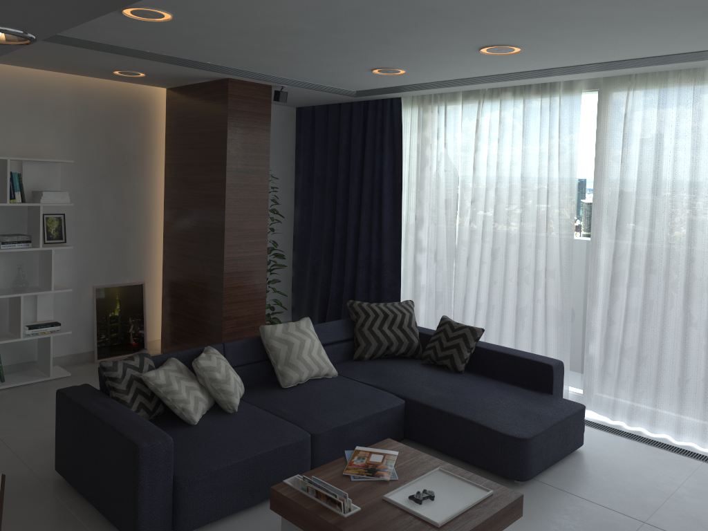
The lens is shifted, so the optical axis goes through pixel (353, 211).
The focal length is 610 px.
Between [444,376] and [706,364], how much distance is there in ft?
5.72

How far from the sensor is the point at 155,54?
13.8 ft

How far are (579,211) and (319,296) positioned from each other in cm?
300

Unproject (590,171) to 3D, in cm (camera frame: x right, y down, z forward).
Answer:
(185, -31, 479)

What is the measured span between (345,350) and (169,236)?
7.00 ft

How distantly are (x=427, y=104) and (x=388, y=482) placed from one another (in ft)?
12.4

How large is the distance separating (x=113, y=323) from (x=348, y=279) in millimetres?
2316

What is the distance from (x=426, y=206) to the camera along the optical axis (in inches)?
230

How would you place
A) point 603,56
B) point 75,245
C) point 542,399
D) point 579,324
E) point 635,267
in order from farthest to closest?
1. point 75,245
2. point 579,324
3. point 635,267
4. point 542,399
5. point 603,56

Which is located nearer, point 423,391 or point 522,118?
point 423,391

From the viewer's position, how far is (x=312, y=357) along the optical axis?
4.26m

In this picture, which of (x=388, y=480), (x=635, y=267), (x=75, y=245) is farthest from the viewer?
(x=75, y=245)

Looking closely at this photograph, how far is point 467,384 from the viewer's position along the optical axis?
4.27 metres

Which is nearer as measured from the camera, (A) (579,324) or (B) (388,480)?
(B) (388,480)

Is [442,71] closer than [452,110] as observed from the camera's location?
Yes

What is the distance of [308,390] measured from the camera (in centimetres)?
404

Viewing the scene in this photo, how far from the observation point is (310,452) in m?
3.42

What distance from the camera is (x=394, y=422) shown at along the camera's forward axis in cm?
391

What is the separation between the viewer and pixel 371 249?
617 centimetres

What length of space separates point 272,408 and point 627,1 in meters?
2.94

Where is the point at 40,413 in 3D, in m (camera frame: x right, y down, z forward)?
(-2.22, 1.44, 4.33)

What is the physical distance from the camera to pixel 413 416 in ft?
13.1

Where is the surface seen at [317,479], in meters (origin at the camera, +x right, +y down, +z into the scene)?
(-0.16, 1.18, 2.67)
